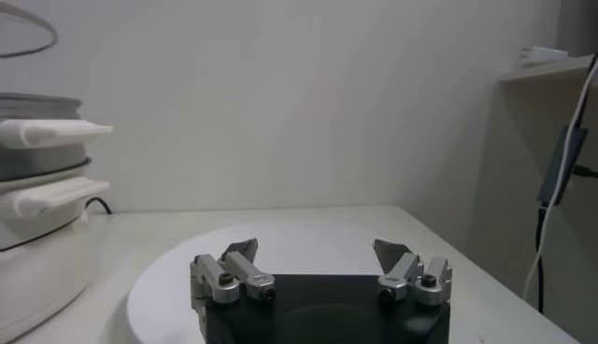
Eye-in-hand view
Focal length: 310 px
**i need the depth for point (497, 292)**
Looks like 34 cm.

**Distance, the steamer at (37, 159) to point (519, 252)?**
My estimate is 90 cm.

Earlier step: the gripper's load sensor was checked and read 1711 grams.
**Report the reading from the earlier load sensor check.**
The load sensor read 1711 grams.

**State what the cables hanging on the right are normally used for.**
Carrying power or data

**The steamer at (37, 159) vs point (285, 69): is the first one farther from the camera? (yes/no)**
No.

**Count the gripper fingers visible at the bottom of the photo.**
There are two gripper fingers.

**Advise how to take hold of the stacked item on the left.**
Grip it by its white handles

